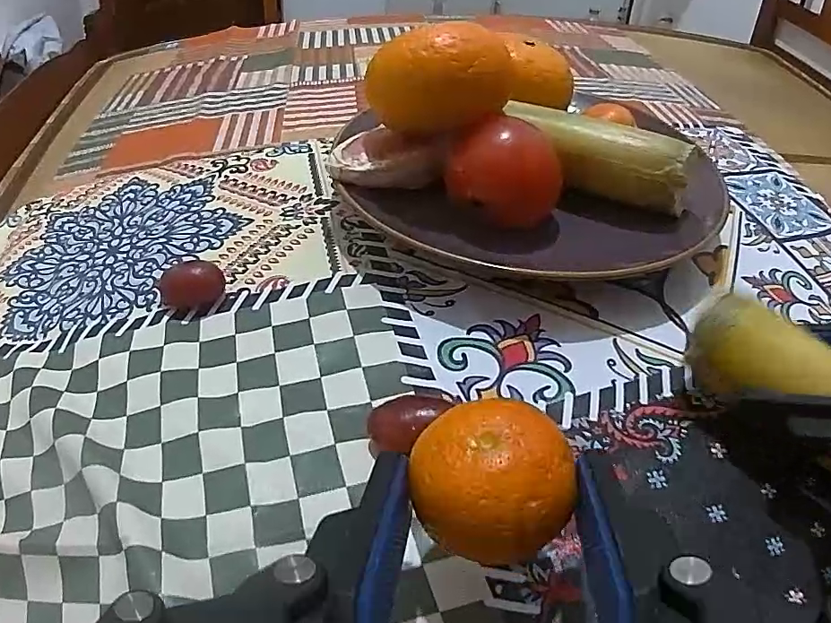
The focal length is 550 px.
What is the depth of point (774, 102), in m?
1.067
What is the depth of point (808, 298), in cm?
24.2
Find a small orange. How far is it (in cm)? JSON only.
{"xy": [492, 470], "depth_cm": 10.4}
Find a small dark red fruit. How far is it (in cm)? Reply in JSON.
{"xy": [188, 284], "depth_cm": 19.1}
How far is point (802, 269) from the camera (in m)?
0.260
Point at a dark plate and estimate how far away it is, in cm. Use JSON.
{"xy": [592, 235], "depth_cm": 23.9}
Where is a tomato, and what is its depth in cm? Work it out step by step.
Location: (502, 167)
Edge pixels: (454, 145), (559, 197)
Size in the image = sqrt((559 - 454)^2 + (197 - 145)^2) = 117 px
Physical size: about 4.7 cm
Distance = focal length * physical size / size in the image = 550 * 4.7 / 117 = 22.1 cm
